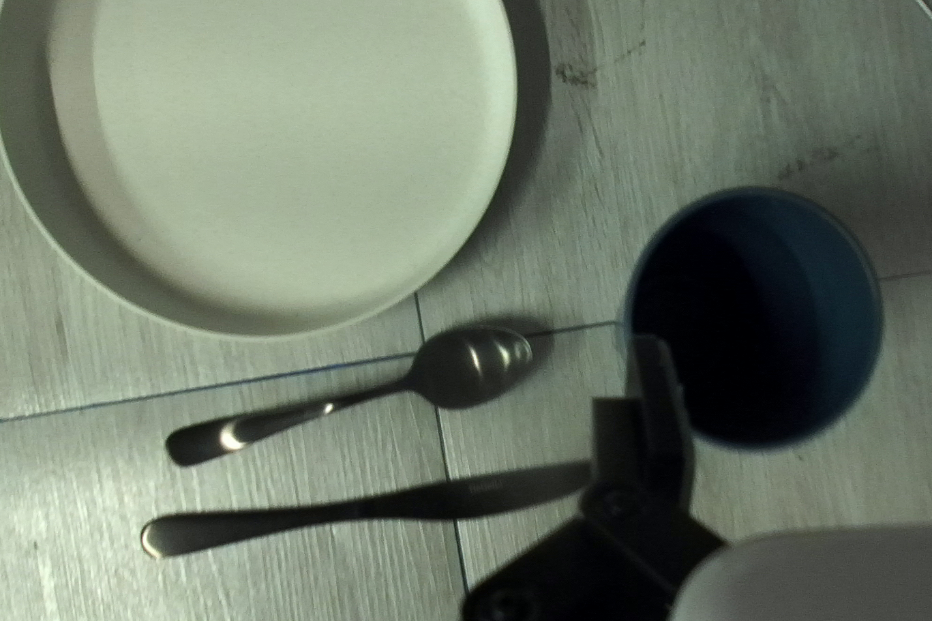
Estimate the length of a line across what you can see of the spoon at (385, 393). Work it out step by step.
True size: about 19.4 cm
Endpoints: (176, 463), (529, 345)
Size in pixels = sqrt((529 - 176)^2 + (463 - 345)^2) = 372 px
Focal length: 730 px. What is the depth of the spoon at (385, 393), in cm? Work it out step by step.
Distance from the camera = focal length * true size / size in pixels = 730 * 19.4 / 372 = 38.1 cm
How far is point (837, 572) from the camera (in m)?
0.078
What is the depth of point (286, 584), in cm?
38.6
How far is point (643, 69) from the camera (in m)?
0.392
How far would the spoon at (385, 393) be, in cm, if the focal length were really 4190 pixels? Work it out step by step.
Distance from the camera = focal length * true size / size in pixels = 4190 * 19.4 / 372 = 218.5 cm
